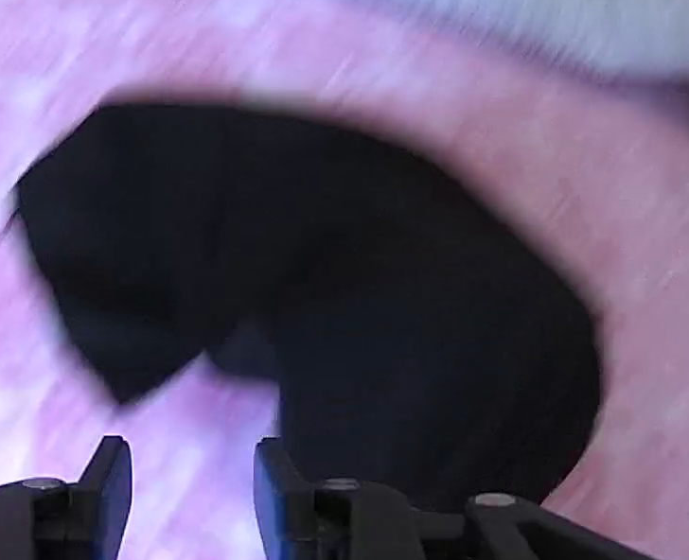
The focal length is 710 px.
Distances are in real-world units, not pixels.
Work out how far the spot at pixel (x=117, y=232) is from the spot at pixel (x=431, y=176). 0.288 m.
The spot at pixel (x=656, y=485) is how far from the camera? 0.582 m.
From this vantage point, how far off is the spot at pixel (x=117, y=232)? 0.532 m.
What's the spatial distance between the spot at pixel (x=114, y=320) and the spot at pixel (x=156, y=533)? 0.157 m.
What depth would a depth sensor at the camera report for the spot at pixel (x=114, y=320)? 0.491 m.
